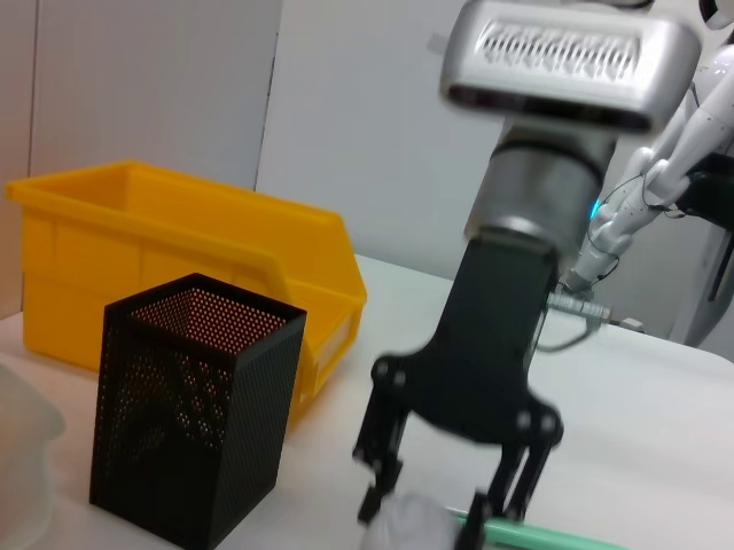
please estimate depth for point x=678, y=330
Answer in centimeters. No need to be exact.
Answer:
Around 212 centimeters
What's the depth to point x=710, y=178? Answer in centimeters. No need to be exact.
Answer:
Around 182 centimeters
In the actual world, point x=283, y=170 is how far from point x=710, y=178? Answer in centimeters. No need to be exact.
Answer:
Around 137 centimeters
How much farther from the camera is point x=93, y=157 than point x=33, y=23? Answer in centimeters. No need to be exact.
Answer:
Around 10 centimeters
Looking at this photo, is point x=283, y=170 farther from the camera than point x=82, y=354?
Answer:
Yes
